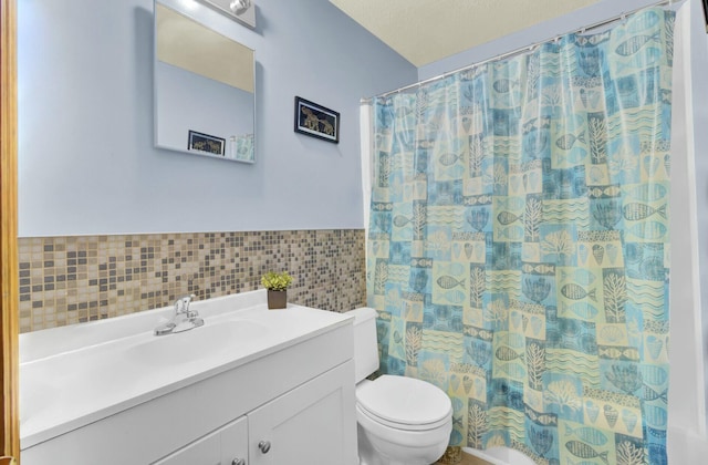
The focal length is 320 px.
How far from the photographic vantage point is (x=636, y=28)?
1.31m

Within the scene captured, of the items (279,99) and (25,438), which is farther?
(279,99)

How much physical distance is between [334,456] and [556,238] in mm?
1351

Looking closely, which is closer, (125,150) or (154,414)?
(154,414)

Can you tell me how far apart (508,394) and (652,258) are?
36.1 inches

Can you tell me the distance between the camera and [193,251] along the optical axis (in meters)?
1.25

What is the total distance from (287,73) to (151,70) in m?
0.65

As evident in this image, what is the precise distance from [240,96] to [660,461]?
2311mm

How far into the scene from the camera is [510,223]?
165cm

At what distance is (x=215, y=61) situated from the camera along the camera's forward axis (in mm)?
1347

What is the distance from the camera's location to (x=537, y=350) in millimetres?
1533

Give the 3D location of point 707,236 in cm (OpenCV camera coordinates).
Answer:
(133, 1, 120)

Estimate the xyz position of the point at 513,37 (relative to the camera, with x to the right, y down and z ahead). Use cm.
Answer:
(111, -135, 220)

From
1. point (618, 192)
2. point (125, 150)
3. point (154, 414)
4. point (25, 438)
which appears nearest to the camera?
point (25, 438)

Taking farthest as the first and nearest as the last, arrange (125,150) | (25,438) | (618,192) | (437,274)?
(437,274)
(618,192)
(125,150)
(25,438)

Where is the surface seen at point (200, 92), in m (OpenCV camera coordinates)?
(-0.63, -0.57, 1.30)

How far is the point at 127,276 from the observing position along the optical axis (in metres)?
1.09

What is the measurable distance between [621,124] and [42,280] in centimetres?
219

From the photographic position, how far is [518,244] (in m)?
1.63

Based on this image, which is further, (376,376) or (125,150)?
(376,376)

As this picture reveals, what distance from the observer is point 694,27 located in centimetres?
122

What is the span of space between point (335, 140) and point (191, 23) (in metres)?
0.88

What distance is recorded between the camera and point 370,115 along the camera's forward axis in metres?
2.08
